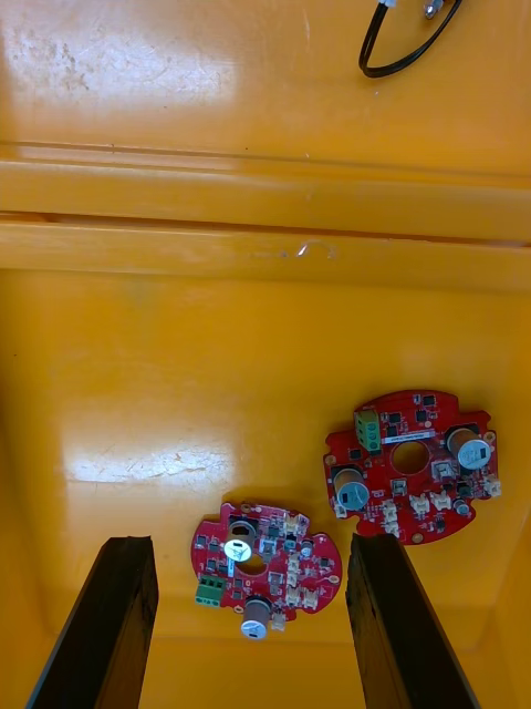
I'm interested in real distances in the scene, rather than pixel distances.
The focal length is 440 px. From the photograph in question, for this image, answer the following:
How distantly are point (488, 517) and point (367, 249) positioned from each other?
0.677 ft

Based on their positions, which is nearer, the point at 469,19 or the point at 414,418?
the point at 469,19

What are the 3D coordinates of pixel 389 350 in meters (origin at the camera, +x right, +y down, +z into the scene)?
(0.066, 0.003, 0.214)

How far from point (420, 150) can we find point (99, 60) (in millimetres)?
135

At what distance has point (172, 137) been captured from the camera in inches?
7.07

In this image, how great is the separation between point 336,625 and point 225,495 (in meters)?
0.13

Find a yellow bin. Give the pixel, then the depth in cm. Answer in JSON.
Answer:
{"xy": [166, 377], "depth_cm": 22.0}

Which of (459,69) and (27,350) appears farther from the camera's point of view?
(27,350)

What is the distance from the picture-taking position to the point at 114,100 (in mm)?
175

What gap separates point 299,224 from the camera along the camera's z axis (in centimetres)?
13.0

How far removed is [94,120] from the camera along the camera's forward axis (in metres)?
0.18

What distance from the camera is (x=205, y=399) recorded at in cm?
22.5

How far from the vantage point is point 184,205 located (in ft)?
0.42

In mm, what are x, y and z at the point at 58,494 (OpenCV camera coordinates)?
(-114, 87, 249)

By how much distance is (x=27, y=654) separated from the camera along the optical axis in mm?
274

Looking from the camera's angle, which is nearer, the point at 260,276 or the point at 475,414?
the point at 260,276

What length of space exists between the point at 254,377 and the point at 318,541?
0.10 metres

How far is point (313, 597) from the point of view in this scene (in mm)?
258
